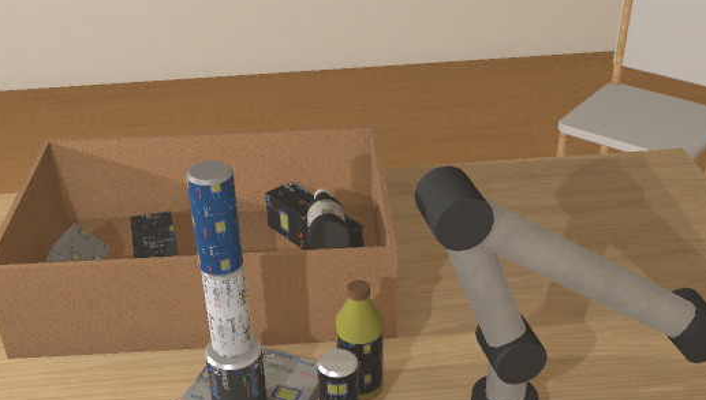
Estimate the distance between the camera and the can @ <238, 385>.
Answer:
Approximately 1.11 meters
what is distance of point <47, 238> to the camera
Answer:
Approximately 1.52 meters
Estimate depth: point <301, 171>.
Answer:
Approximately 1.62 meters
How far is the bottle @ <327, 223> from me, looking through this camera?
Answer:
Approximately 1.31 meters
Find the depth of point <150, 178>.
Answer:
Approximately 1.61 meters
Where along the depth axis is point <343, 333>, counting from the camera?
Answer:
Approximately 1.17 meters
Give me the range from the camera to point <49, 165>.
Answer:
Approximately 1.56 meters
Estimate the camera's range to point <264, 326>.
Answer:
Approximately 1.32 meters
